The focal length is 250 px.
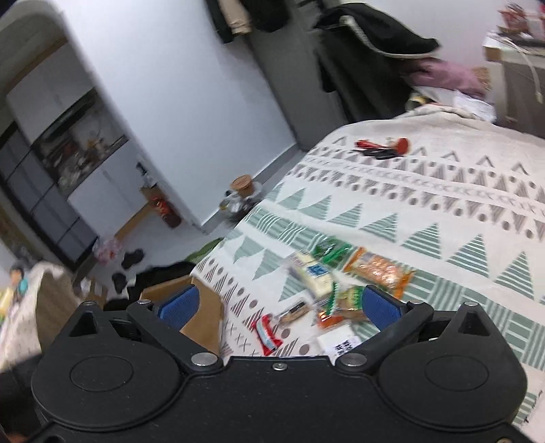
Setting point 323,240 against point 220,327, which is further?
point 323,240

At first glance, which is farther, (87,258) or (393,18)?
(87,258)

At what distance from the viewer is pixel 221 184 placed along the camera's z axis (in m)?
1.586

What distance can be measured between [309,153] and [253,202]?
0.845 m

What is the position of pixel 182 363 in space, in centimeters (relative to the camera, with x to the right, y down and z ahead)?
(-2.5, 3.5, 5.4)

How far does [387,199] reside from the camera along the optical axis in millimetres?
465

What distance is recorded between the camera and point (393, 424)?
0.034 m

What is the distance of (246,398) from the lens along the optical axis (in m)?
0.044

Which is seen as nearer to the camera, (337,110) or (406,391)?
(406,391)

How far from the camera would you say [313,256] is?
0.449 meters

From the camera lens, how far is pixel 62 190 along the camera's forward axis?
6.286 feet

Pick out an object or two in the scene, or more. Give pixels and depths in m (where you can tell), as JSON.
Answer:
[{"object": "orange cracker pack", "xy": [378, 269], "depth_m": 0.346}, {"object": "blue label", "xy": [312, 273], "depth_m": 0.396}, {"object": "printed code", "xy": [345, 346]}, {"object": "green packet", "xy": [330, 250], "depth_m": 0.420}, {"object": "red wrapped bar", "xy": [267, 332], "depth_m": 0.371}]

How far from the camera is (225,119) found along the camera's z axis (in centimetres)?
147.3

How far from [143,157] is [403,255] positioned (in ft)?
4.750

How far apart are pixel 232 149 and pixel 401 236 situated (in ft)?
4.489

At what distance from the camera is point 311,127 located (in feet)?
5.354

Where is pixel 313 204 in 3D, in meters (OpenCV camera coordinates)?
(0.075, -0.043, 0.567)

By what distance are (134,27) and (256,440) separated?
64.25 inches
